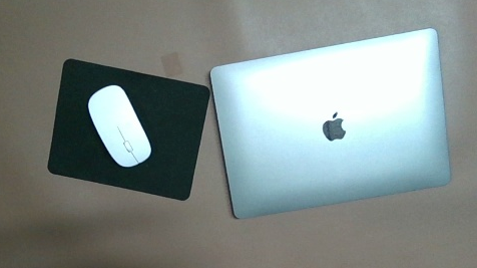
Query: Suppose I flip the picture like a mirror. Where does the silver-grey laptop land relative to the white mouse: right or left?
Result: left
Query: If the silver-grey laptop were nudged slightly to the left from the camera's view, would the silver-grey laptop and the white mouse end up closer together or further apart?
Result: closer together
Query: In a largest-first ranking, would it be wrong to place the white mouse ahead of the silver-grey laptop?
Result: yes
